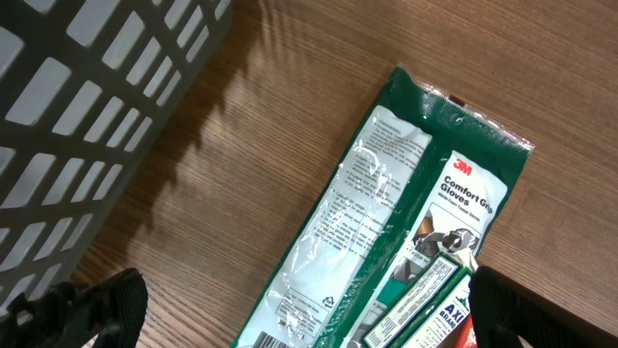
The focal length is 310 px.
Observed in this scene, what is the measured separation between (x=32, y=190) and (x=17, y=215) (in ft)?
0.04

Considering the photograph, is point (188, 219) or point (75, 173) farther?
point (188, 219)

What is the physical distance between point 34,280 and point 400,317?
229mm

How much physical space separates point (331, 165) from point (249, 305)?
130 mm

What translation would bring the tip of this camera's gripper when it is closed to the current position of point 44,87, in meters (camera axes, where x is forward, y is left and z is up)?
(0.020, 0.098, 0.066)

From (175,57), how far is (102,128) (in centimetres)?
6.3

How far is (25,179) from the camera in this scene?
0.427 ft

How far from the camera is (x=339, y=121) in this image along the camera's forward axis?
26.4cm

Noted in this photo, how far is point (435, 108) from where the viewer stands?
263 mm

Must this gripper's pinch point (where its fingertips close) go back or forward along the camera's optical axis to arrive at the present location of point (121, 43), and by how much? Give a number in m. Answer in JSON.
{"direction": "forward", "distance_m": 0.045}

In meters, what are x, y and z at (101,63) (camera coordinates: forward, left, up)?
(0.136, 0.092, 0.049)

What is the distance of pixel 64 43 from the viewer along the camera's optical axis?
114 millimetres

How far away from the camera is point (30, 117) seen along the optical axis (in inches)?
4.58

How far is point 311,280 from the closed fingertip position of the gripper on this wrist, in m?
0.14

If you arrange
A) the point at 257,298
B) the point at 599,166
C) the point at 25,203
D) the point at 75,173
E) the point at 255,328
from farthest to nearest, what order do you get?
the point at 599,166 → the point at 257,298 → the point at 255,328 → the point at 75,173 → the point at 25,203

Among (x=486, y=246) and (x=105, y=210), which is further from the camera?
(x=486, y=246)

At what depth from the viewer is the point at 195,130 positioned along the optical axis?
26.0 cm

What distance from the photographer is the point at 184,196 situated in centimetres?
25.4

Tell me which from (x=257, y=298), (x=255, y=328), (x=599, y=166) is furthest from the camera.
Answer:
(x=599, y=166)

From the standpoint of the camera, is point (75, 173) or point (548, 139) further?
point (548, 139)

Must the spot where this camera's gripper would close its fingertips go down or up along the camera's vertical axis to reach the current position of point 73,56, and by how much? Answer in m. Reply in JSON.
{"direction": "up", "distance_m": 0.080}

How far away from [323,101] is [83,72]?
17.4cm

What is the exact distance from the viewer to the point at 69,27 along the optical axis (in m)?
0.11

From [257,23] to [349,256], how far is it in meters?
0.21

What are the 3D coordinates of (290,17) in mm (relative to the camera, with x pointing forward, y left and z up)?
(273, 18, 137)

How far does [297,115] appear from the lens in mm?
264

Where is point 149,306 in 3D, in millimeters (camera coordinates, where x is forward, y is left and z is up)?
(245, 127, -104)
